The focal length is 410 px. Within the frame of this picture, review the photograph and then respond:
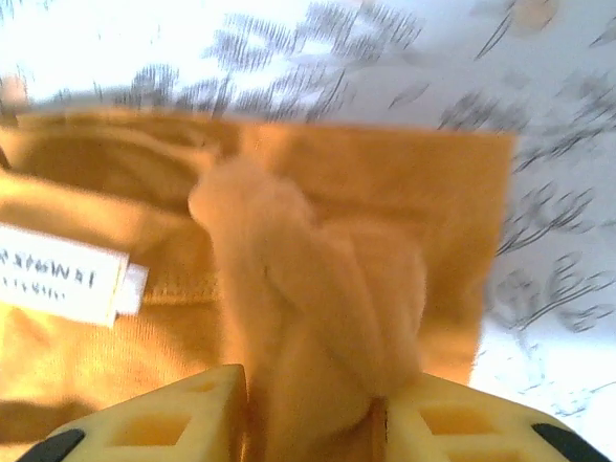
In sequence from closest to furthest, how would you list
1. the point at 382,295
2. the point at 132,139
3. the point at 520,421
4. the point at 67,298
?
the point at 520,421 < the point at 382,295 < the point at 67,298 < the point at 132,139

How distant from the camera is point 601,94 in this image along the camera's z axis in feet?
0.35

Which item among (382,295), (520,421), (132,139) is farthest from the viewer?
(132,139)

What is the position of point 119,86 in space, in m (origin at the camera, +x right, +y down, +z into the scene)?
(-0.067, -0.051, 0.142)

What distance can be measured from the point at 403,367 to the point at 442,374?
0.150ft

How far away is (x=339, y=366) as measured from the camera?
0.261 feet

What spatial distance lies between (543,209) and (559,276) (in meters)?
0.02

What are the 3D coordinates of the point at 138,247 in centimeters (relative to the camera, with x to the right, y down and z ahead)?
(-4.7, 0.5, 11.2)

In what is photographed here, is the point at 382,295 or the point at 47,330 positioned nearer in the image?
the point at 382,295

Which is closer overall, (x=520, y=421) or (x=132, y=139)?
(x=520, y=421)

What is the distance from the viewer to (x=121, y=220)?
0.11 metres

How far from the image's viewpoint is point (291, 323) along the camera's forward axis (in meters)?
0.08

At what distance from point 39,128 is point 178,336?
0.09 metres

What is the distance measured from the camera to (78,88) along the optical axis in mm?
147

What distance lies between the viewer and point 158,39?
13.7 centimetres

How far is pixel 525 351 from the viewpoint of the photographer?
0.12m

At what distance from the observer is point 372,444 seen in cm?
8.1

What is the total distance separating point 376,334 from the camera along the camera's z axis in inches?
3.19

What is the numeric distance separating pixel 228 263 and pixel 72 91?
10.4cm

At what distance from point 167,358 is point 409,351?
0.226ft

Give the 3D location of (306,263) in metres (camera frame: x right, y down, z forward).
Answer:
(0.000, 0.007, 0.085)

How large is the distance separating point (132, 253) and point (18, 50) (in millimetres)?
106

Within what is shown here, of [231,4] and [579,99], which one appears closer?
[579,99]
